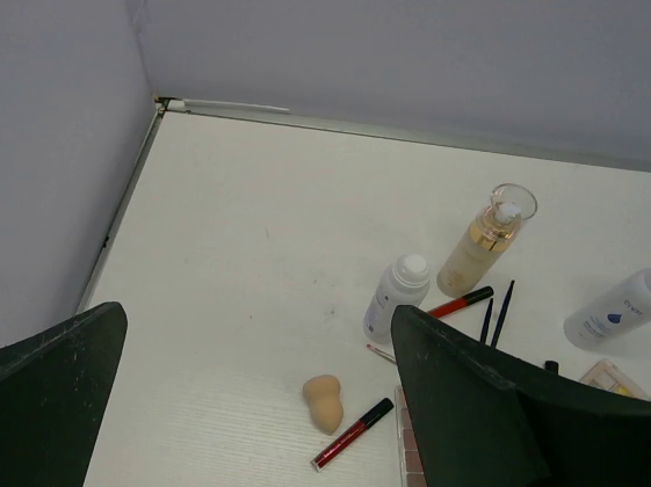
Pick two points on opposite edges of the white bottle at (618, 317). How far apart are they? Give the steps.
Real size ≈ 4.2 cm
Edge pixels: (603, 295), (627, 331)
Size in the image = √((627 - 603)² + (331 - 295)²) = 43 px
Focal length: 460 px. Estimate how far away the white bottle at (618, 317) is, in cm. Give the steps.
Distance from the camera = focal length × real size / size in the image = 460 × 4.2 / 43 = 44.9 cm
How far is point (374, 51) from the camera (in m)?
0.587
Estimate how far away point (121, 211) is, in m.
0.616
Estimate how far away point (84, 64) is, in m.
0.519
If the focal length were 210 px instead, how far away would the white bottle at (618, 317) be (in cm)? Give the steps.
Distance from the camera = focal length × real size / size in the image = 210 × 4.2 / 43 = 20.5 cm
